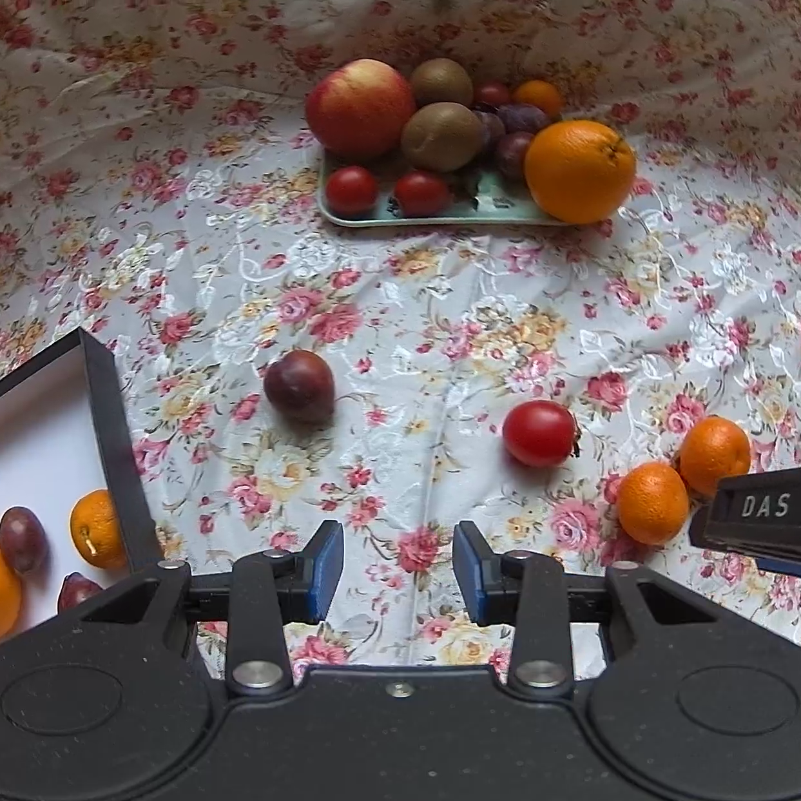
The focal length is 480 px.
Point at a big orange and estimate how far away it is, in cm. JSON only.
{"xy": [581, 170], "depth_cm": 22.7}
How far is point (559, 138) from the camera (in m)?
0.227
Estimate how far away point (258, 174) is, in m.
0.317
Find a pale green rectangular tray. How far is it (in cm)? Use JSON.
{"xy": [499, 202], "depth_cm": 29.6}
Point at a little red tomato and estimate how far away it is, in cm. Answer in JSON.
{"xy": [542, 432], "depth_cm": 22.0}
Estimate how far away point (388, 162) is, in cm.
30.4
